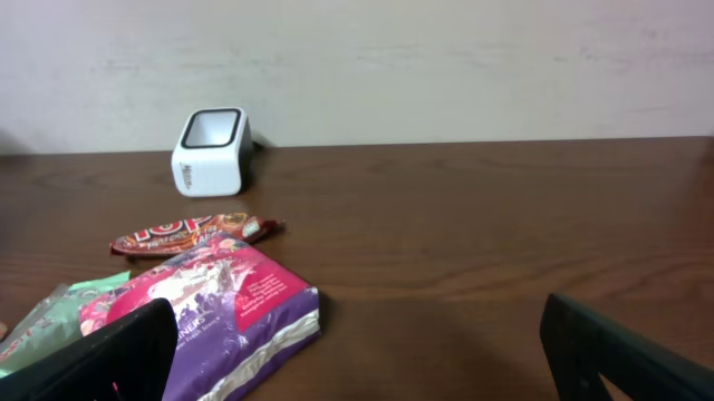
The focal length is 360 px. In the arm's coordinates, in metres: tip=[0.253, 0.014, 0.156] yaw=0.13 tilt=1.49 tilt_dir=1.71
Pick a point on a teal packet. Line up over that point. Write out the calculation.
Teal packet: at (46, 332)
Where the gripper would land: below the image
Error right in the image ≈ -0.224 m
Error up in the image ≈ 0.106 m
Image right, in the arm's axes = (cos(yaw), sin(yaw)) = (cos(0.13), sin(0.13)) = (0.992, 0.130)
Image up, in the arm's axes = (-sin(yaw), cos(yaw)) = (-0.130, 0.992)
Move = error right × image right + error up × image up = -0.224 × (0.992, 0.130) + 0.106 × (-0.130, 0.992) = (-0.236, 0.076) m
New position = tip + move = (0.253, 0.014) + (-0.236, 0.076) = (0.017, 0.090) m
Distance to move = √((-0.236)² + 0.076²) = 0.248 m
Already lined up (within 0.02 m)? 0.248 ≥ 0.02, so no
